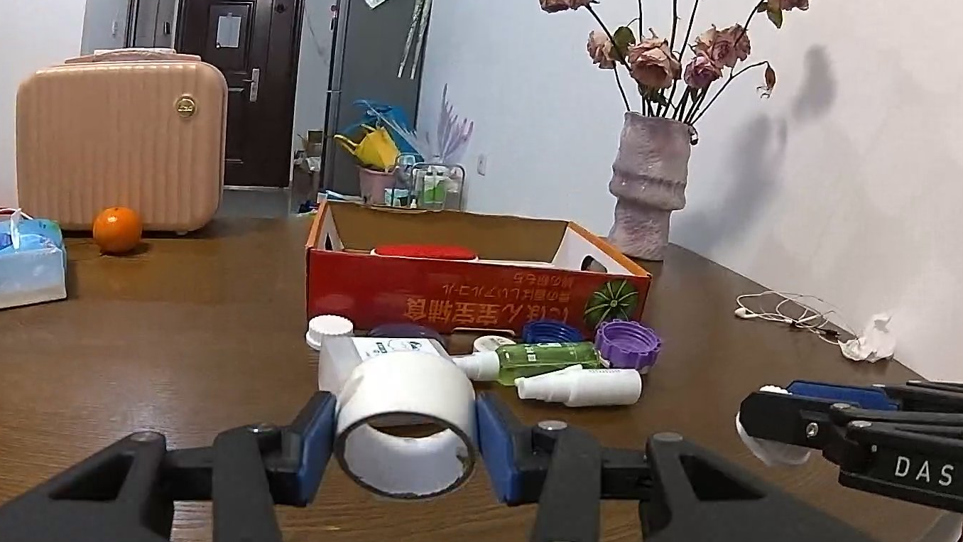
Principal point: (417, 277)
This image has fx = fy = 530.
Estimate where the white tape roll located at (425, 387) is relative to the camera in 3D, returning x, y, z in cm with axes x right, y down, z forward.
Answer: (0.4, 3.0, 13.9)
